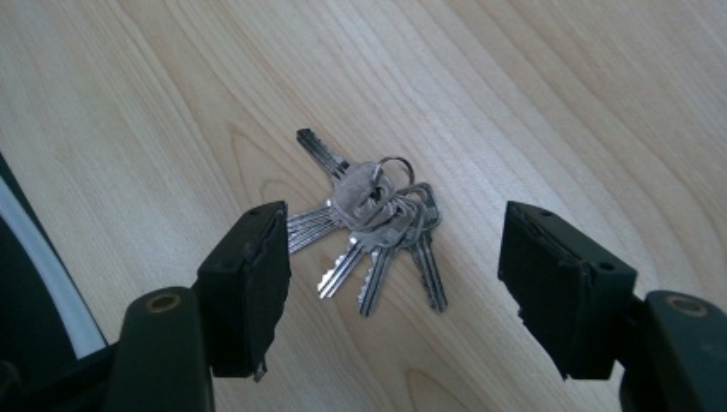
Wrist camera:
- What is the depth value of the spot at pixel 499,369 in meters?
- 0.146 metres
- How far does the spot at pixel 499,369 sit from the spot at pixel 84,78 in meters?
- 0.229 metres
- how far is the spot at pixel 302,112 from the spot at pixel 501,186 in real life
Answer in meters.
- 0.091 metres
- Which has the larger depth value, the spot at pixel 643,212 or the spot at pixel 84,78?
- the spot at pixel 84,78
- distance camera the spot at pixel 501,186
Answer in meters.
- 0.153 metres
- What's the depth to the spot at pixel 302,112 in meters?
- 0.165 metres
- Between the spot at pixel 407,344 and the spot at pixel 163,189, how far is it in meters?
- 0.127 metres
